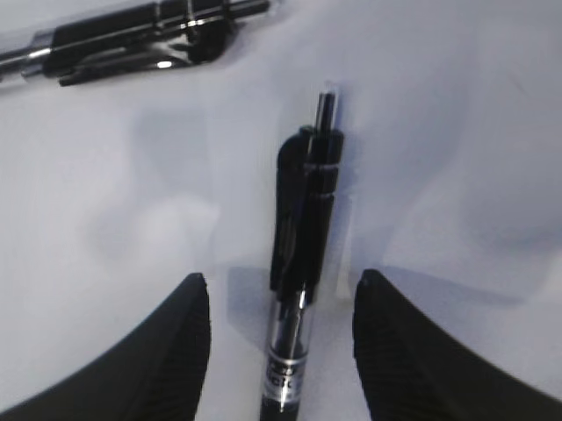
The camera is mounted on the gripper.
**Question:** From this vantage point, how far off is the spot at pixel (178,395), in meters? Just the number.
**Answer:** 0.089

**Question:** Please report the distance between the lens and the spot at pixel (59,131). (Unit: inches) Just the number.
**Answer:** 4.8

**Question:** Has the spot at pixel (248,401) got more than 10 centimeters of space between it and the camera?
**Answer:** yes

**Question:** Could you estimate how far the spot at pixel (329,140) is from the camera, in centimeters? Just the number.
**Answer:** 10.4

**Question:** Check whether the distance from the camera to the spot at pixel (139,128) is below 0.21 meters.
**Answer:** yes

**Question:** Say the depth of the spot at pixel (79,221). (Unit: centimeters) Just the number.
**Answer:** 13.1

